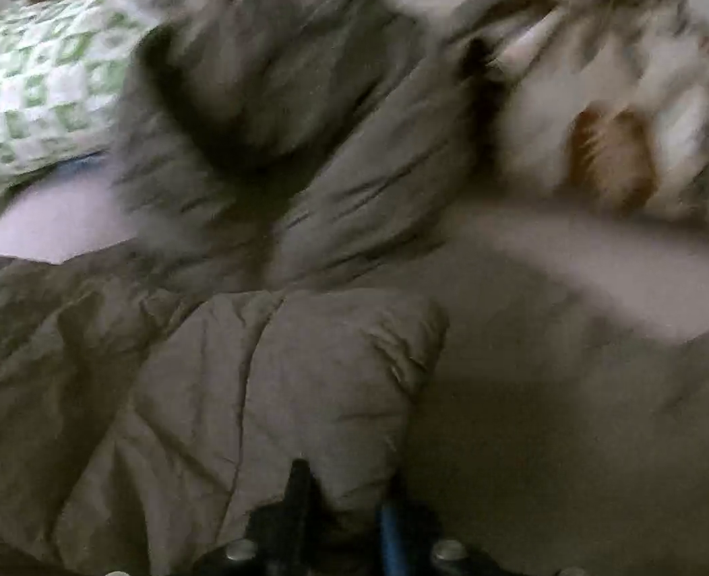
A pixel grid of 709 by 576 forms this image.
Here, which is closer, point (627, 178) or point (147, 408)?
point (147, 408)

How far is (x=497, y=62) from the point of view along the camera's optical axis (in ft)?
1.11

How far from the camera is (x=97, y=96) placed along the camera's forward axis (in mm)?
295

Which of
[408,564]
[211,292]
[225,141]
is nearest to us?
[408,564]

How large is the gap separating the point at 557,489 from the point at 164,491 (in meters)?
0.18

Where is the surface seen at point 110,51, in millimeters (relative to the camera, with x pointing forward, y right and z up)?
(282, -211, 226)

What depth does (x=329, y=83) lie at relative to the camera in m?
0.29

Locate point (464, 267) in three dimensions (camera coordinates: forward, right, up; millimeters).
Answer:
(280, 76, 16)

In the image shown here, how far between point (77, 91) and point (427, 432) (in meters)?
0.40

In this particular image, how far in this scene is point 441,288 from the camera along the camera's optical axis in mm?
265

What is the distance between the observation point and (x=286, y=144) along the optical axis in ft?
1.08

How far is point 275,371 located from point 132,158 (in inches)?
9.18

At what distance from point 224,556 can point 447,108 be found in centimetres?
27.1

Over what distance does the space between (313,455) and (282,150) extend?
0.28m

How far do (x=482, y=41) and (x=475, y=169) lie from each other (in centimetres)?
13.3

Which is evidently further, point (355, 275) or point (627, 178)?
point (627, 178)

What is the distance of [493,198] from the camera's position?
15.79 inches

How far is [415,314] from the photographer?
137mm

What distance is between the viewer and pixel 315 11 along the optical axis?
10.18 inches

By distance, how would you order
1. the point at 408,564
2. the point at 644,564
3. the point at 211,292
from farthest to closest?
the point at 211,292 > the point at 644,564 > the point at 408,564

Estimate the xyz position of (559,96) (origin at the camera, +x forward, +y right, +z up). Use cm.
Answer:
(34.1, 19.8, 19.6)

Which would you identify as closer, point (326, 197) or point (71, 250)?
point (326, 197)

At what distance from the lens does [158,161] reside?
27.3cm
